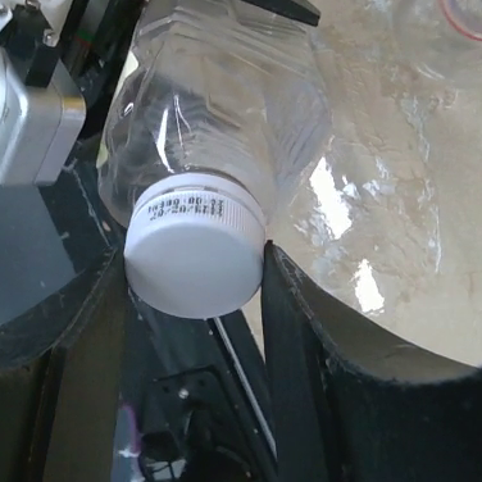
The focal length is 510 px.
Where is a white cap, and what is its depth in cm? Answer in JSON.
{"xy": [196, 235], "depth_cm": 13.4}
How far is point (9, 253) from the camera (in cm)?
51.6
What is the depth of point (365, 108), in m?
0.353
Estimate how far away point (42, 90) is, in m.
0.162
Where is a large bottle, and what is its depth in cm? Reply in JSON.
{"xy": [217, 130], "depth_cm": 16.2}
